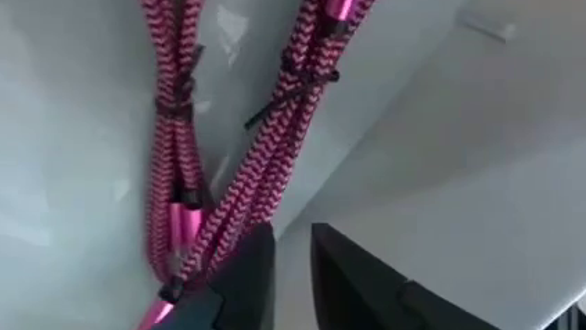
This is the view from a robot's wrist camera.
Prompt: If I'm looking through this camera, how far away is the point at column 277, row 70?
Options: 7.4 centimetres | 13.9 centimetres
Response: 13.9 centimetres

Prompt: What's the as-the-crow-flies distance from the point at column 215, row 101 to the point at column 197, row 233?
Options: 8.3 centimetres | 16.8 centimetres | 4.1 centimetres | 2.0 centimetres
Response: 4.1 centimetres

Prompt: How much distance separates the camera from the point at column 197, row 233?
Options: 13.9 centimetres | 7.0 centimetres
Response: 13.9 centimetres

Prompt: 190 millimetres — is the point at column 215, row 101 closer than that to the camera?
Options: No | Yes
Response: Yes

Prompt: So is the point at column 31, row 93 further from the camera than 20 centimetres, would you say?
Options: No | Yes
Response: No

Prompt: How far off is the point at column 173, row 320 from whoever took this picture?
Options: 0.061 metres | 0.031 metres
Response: 0.061 metres

